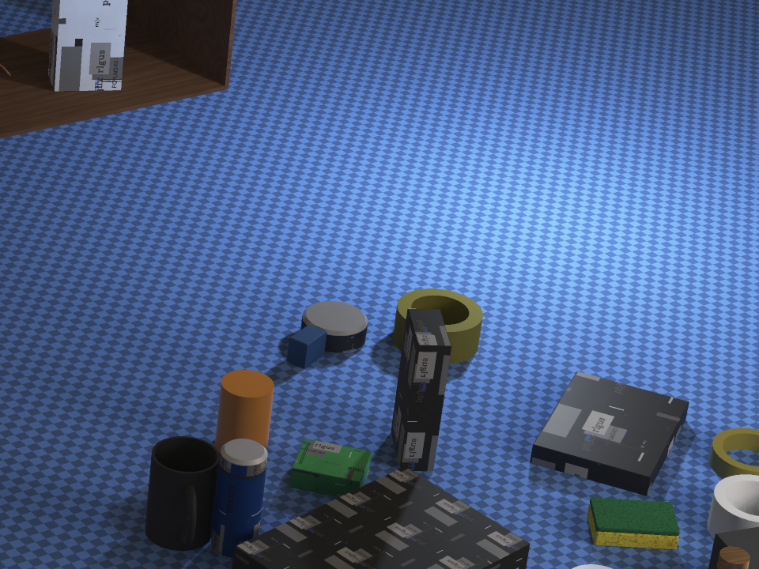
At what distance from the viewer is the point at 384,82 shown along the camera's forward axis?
435.3 cm

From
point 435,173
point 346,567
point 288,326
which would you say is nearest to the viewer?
point 346,567

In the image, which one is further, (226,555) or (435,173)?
(435,173)

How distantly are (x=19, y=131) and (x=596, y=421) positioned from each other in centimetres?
104.4

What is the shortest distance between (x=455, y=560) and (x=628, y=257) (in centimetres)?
90.2

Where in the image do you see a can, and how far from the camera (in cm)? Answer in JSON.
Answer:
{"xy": [337, 325], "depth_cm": 361.0}

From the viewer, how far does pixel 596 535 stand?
10.797 ft

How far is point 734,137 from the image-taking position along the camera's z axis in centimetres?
432.1

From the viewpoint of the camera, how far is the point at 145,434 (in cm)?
339.9

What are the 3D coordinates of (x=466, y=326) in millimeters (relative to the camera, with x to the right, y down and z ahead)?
(112, 54, 3619)

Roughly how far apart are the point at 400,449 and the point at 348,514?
21.0 centimetres

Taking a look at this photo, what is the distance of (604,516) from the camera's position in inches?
130.20

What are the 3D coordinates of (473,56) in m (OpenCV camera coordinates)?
(0.149, -0.362, 4.476)

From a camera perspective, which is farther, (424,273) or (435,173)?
(435,173)

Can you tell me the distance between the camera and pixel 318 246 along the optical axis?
3863 millimetres

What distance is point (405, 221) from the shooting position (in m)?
3.96

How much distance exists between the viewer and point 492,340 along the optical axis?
3.69 m

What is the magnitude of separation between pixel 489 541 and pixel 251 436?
34.2 cm
